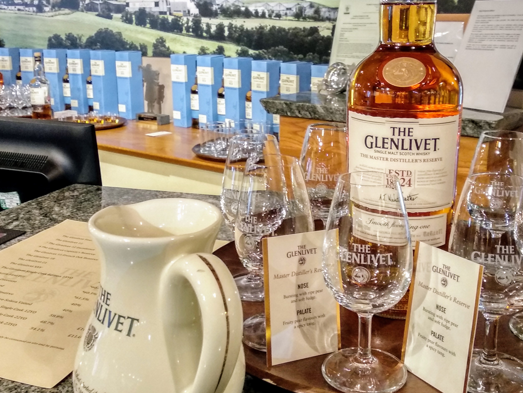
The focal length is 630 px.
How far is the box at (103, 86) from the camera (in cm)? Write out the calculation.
Endpoints: (101, 49), (105, 114)
True size ≈ 30.8 cm
Size in pixels = √((105 − 101)² + (114 − 49)²) = 65 px
Depth = focal length × true size / size in pixels = 630 × 30.8 / 65 = 298.5 cm
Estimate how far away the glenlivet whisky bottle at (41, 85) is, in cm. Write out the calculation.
Endpoints: (36, 51), (42, 119)
True size ≈ 30.2 cm
Size in pixels = √((42 − 36)² + (119 − 51)²) = 68 px
Depth = focal length × true size / size in pixels = 630 × 30.2 / 68 = 279.8 cm
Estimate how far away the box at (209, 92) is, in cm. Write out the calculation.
Endpoints: (210, 54), (210, 122)
True size ≈ 28.1 cm
Size in pixels = 122 − 54 = 68 px
Depth = focal length × true size / size in pixels = 630 × 28.1 / 68 = 260.3 cm
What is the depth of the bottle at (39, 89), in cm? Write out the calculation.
Endpoints: (35, 52), (42, 119)
True size ≈ 29.9 cm
Size in pixels = √((42 − 35)² + (119 − 52)²) = 67 px
Depth = focal length × true size / size in pixels = 630 × 29.9 / 67 = 281.1 cm
